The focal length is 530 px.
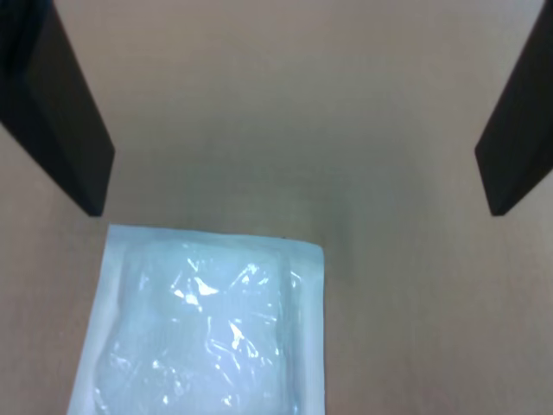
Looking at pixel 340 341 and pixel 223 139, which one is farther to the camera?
pixel 223 139

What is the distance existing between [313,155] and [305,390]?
89 mm

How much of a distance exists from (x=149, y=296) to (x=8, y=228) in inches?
2.55

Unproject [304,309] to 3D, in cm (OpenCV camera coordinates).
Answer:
(0.8, 3.3, 17.1)

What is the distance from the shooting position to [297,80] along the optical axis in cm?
22.5

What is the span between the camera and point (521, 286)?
0.189m

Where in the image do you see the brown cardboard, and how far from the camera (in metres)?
(346, 104), 0.222 metres

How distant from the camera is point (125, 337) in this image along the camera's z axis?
13.8cm

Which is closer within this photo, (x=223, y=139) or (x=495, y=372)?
(x=495, y=372)

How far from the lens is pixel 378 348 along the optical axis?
0.559 ft

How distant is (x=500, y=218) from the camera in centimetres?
20.3

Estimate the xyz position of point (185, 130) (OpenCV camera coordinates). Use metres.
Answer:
(-0.036, -0.029, 0.204)

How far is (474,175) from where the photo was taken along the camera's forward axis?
212mm

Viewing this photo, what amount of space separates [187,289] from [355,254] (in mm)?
68

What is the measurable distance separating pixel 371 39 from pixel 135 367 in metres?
0.177

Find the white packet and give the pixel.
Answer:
[203, 324]

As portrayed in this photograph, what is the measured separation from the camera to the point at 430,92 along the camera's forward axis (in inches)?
9.12

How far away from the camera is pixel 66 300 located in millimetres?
165

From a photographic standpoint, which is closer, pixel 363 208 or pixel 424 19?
pixel 363 208
